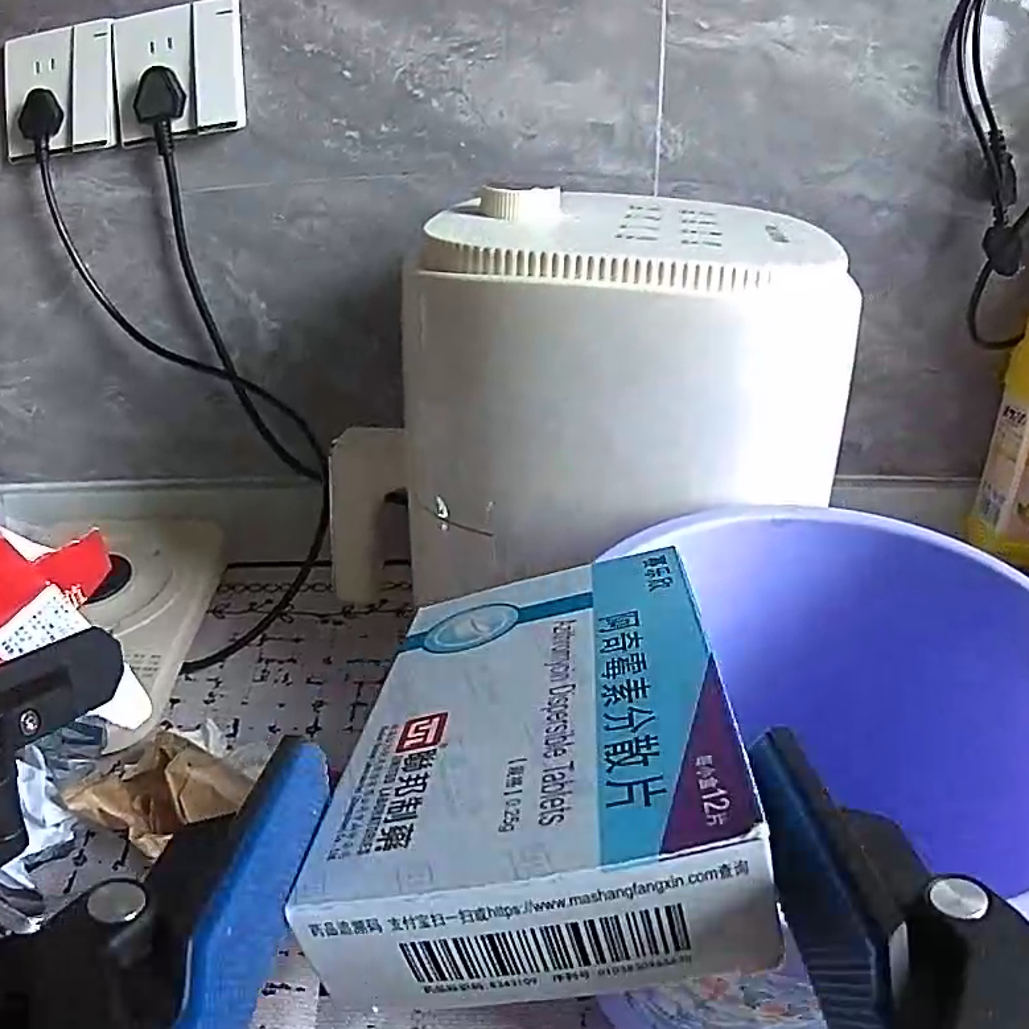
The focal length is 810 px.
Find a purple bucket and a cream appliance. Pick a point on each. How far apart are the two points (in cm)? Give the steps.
Purple bucket: at (946, 700), depth ≈ 29.2 cm
Cream appliance: at (609, 366), depth ≈ 29.2 cm
Gap in the image plane ≈ 18.9 cm
Depth gap = 29.2 - 29.2 = 0.0 cm
Total distance = sqrt(gap in the image plane^2 + depth gap^2) = sqrt(18.9^2 + 0.0^2) = 18.9 cm
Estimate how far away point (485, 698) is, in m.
0.137
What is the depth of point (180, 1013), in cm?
6.6
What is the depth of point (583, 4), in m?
0.416
